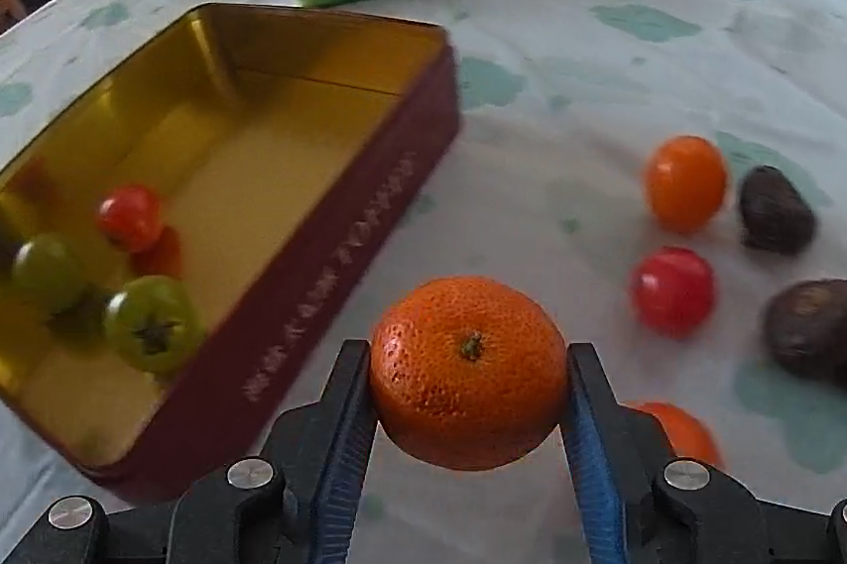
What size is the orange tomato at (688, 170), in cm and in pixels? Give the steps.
Physical size ≈ 3.8 cm
Endpoints: (671, 230), (699, 137)
Size in the image = √((699 - 671)² + (230 - 137)²) = 97 px
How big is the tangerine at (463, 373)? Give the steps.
Physical size ≈ 3.5 cm
Endpoints: (370, 373), (565, 373)
Size in the image = 565 - 370 = 195 px
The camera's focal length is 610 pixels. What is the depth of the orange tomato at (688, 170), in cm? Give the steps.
Depth = focal length · physical size / size in the image = 610 · 3.8 / 97 = 23.9 cm
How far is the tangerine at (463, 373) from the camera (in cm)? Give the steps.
Depth = focal length · physical size / size in the image = 610 · 3.5 / 195 = 10.9 cm
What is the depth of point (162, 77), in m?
0.320
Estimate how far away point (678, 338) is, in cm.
20.7
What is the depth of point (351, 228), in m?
0.222
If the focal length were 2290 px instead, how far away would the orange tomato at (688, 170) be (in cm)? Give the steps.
Depth = focal length · physical size / size in the image = 2290 · 3.8 / 97 = 89.7 cm
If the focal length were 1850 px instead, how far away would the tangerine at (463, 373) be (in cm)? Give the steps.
Depth = focal length · physical size / size in the image = 1850 · 3.5 / 195 = 33.2 cm
